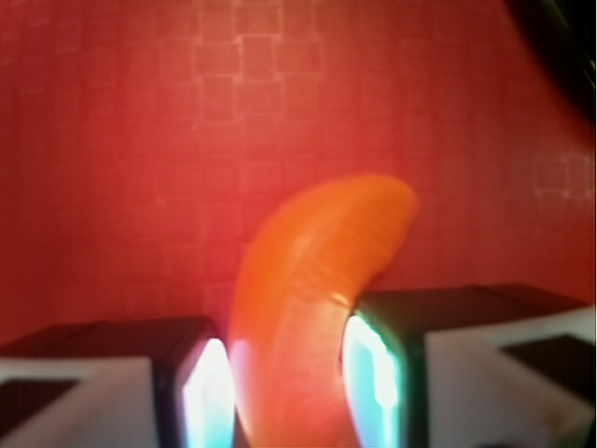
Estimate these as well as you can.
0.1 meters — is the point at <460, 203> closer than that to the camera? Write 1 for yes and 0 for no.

1

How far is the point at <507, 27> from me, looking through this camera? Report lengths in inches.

Somewhere near 2.4 inches.

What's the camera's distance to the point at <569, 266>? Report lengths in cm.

The camera is 6.3 centimeters from the point at <569, 266>.

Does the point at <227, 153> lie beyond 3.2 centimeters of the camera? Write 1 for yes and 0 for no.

1

